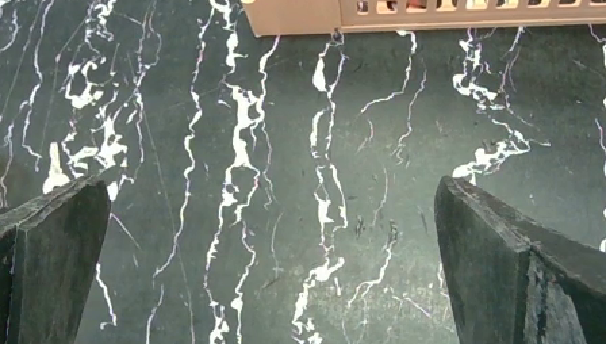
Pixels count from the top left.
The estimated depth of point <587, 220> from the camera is 0.36 meters.
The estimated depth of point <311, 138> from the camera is 0.41 meters.
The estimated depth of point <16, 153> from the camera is 0.43 meters.
